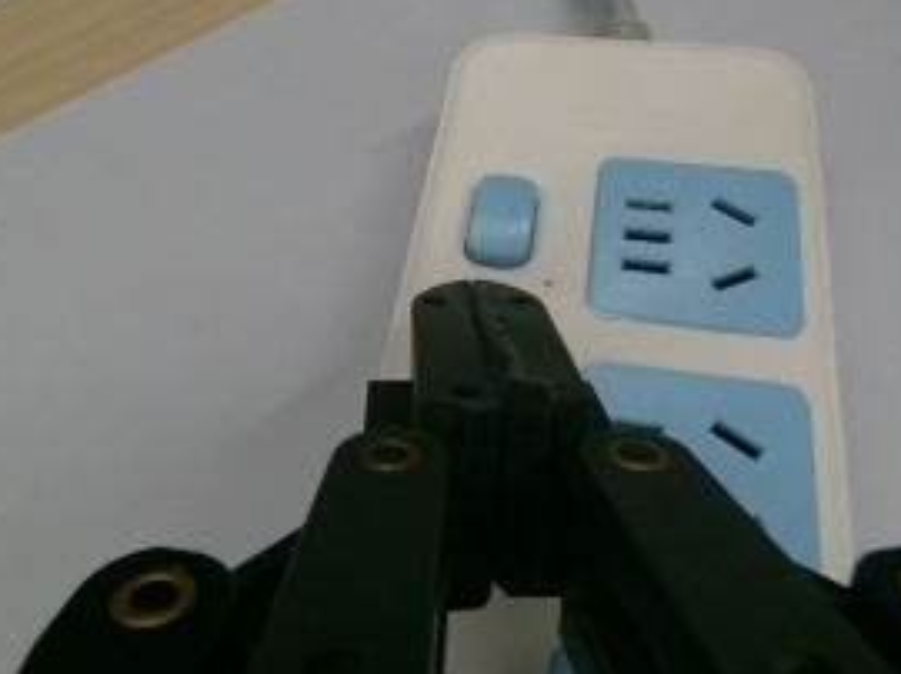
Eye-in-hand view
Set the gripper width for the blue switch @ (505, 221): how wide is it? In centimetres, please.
It's about 1.2 cm across.
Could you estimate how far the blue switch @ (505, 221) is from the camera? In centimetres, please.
It's about 12.8 cm away.
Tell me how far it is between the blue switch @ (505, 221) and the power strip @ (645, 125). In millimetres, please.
About 36 mm.
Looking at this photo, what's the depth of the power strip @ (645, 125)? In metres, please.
Maybe 0.138 m.
